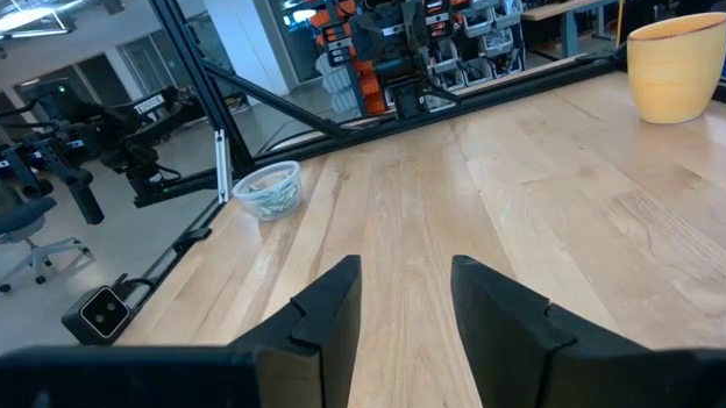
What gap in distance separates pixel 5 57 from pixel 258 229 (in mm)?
5644

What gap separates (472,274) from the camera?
90mm

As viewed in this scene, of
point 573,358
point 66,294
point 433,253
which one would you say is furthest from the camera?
point 66,294

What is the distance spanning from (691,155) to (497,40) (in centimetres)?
187.8

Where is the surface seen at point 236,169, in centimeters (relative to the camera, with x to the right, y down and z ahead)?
(-25.6, -7.1, 76.9)

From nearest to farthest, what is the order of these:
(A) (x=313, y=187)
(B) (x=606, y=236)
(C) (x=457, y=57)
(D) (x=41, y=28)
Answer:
(B) (x=606, y=236)
(A) (x=313, y=187)
(C) (x=457, y=57)
(D) (x=41, y=28)

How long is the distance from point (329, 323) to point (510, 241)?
31.3 centimetres

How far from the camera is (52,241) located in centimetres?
385.6

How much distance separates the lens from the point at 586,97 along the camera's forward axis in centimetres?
58.2

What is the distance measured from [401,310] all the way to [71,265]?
3.841 metres

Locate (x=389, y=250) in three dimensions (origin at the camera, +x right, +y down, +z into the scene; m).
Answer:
(0.028, 0.049, 0.395)

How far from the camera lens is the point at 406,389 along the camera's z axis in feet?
0.813

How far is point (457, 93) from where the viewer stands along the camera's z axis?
75.5 cm

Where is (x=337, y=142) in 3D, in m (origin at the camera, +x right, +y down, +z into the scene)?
(-0.048, -0.120, 0.736)

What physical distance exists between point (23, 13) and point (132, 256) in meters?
3.431

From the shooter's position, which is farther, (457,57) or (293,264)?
(457,57)

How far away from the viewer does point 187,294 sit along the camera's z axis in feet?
1.470

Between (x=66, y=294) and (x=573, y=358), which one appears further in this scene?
(x=66, y=294)

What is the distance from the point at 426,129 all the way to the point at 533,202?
0.340m

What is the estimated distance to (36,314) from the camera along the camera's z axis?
2574mm

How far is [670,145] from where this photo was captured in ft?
1.284

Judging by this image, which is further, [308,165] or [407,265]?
[308,165]

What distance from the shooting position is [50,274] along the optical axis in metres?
3.164
